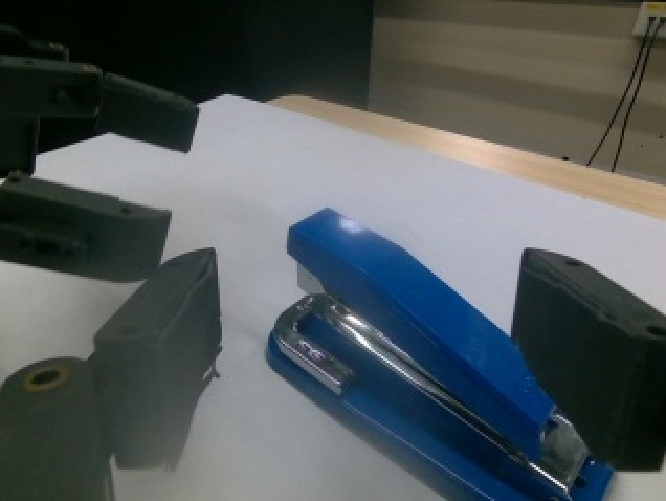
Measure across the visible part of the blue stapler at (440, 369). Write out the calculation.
Physical span ≈ 6.0 cm
Edge pixels: (378, 448), (483, 317)
Span in the image = sqrt((483 - 378)^2 + (448 - 317)^2) = 168 px
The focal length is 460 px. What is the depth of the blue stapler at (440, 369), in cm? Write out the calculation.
Depth = focal length * physical span / span in the image = 460 * 6.0 / 168 = 16.4 cm
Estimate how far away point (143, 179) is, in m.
0.356
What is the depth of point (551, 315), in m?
0.075
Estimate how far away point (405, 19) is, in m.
1.422
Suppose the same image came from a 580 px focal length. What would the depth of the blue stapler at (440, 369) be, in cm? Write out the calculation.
Depth = focal length * physical span / span in the image = 580 * 6.0 / 168 = 20.7 cm
